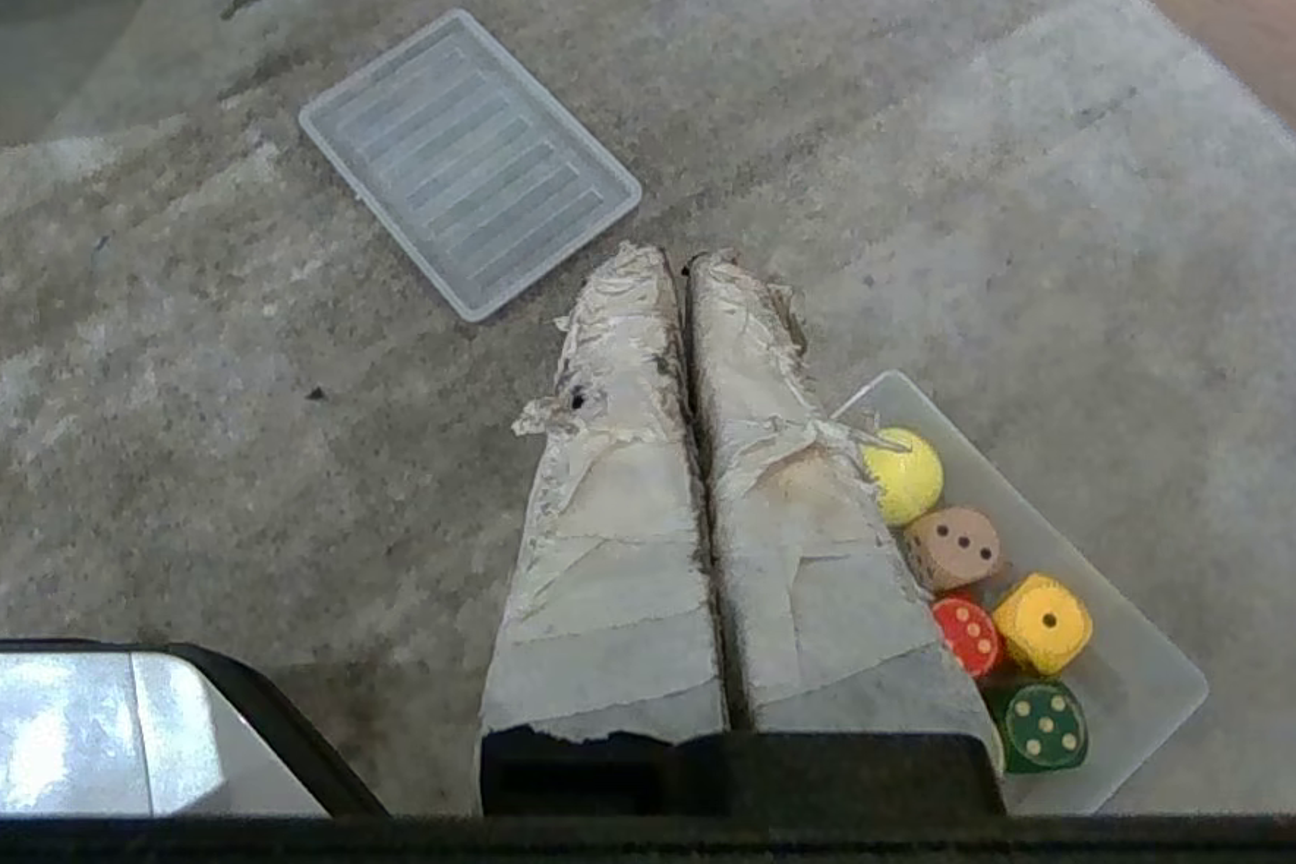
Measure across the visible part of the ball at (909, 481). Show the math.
Actual span ≈ 6.0 cm
Edges: (889, 427), (921, 514)
Span in the image = √((921 − 889)² + (514 − 427)²) = 93 px
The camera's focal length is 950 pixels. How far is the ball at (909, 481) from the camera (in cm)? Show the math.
Depth = focal length × actual span ÷ span in the image = 950 × 6.0 ÷ 93 = 61.3 cm
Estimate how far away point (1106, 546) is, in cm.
65.1
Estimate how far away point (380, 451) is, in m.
0.717
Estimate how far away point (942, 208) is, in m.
0.764
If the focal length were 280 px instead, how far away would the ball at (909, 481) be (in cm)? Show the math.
Depth = focal length × actual span ÷ span in the image = 280 × 6.0 ÷ 93 = 18.1 cm
